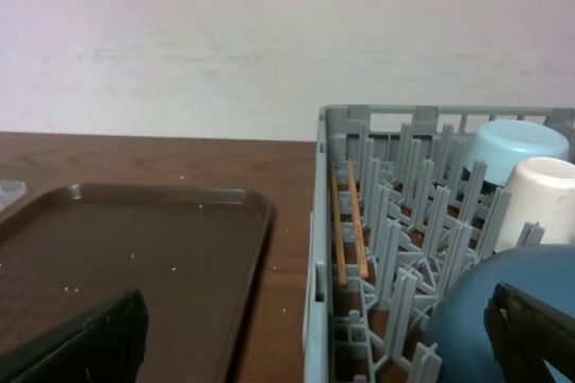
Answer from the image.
- Which is the shorter reach from the fingertips, the brown tray at (102, 239) or the white cup at (549, 182)?
= white cup
- How far sideways must you move the gripper to be aligned with the small bowl at (509, 142) in cm? Just the number. Count left as positive.
= -22.1
- What is the forward (approach-axis) distance from the jaw tips to the small bowl at (509, 142) in cm? Just the number.
= 30.4
